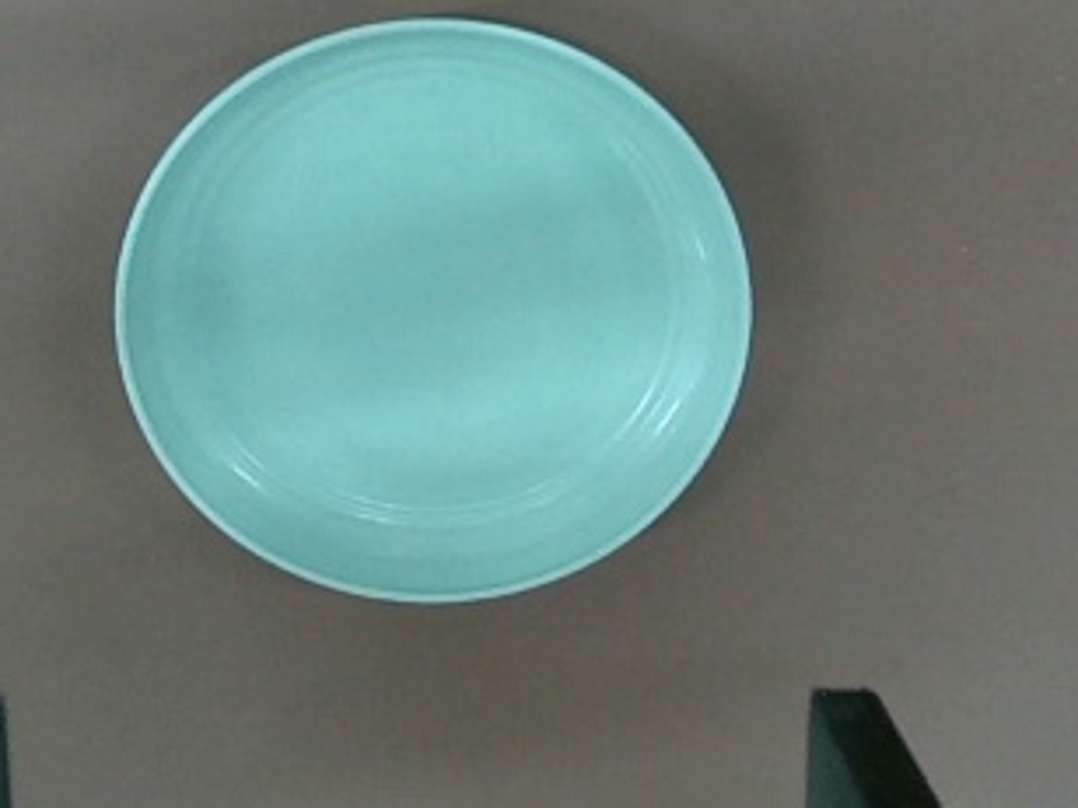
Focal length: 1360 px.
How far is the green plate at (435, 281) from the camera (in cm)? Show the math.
Real span ≈ 19.7 cm
Edges: (117, 311), (750, 311)
Span in the image = 750 - 117 = 633 px
Depth = focal length × real span / span in the image = 1360 × 19.7 / 633 = 42.3 cm
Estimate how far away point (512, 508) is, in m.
0.46
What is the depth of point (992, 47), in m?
0.43
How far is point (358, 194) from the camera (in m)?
0.43
